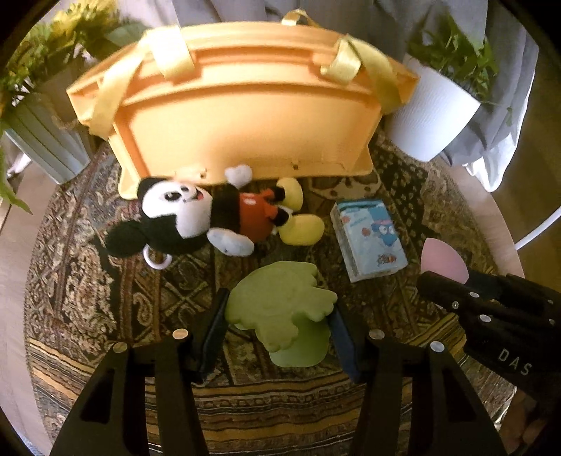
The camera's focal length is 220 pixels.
### Farther one, the spot at pixel (414,102) or the spot at pixel (247,402)?
the spot at pixel (414,102)

### Can you tell how much farther the camera is from the spot at pixel (378,153) than from the spot at pixel (372,279)?
~4 inches

### Guess how far the spot at pixel (407,224) is from the lens.
~9 inches

### Work out how far the spot at pixel (378,153) is from the spot at pixel (414,102).
~4 inches

### what is distance between the spot at pixel (116,274) and the spot at pixel (247,402)
~6 inches

### is the spot at pixel (289,384) further away than 11 inches from cam
Answer yes or no.
no

### How far is the spot at pixel (116,274) from where the picture was taken?
~6 inches

